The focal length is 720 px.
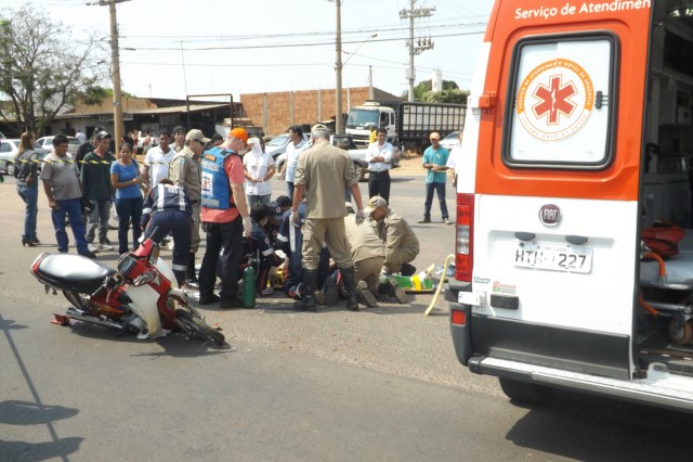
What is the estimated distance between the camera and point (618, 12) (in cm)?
381

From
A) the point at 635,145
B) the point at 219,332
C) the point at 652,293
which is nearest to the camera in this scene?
the point at 635,145

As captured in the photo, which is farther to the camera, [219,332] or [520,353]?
[219,332]

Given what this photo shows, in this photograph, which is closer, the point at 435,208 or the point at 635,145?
the point at 635,145

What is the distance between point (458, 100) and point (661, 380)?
56.2m

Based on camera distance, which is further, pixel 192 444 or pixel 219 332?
pixel 219 332

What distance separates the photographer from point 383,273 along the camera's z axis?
864 centimetres

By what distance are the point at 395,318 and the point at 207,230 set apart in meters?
2.22

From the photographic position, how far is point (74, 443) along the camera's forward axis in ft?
14.6

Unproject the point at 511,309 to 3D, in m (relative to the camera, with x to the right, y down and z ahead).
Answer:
(0.96, 0.46, 4.21)

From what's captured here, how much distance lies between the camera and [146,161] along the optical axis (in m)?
11.8

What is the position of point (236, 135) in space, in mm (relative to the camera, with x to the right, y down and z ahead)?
(-1167, -1017, 7645)

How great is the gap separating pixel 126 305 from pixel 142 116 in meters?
47.2

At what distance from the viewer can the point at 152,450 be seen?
4320 mm

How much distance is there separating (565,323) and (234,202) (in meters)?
4.31

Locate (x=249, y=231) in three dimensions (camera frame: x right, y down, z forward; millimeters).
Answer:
(-1003, 6, 7457)

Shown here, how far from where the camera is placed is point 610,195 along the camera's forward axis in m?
3.84

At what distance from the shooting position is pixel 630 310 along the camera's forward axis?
3.83 metres

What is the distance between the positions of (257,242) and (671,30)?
4.77 meters

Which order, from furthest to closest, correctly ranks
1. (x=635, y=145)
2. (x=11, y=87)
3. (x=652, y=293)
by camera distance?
(x=11, y=87) > (x=652, y=293) > (x=635, y=145)

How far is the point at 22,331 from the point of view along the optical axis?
6910 mm

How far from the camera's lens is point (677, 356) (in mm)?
4023

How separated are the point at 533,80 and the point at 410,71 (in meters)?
52.4
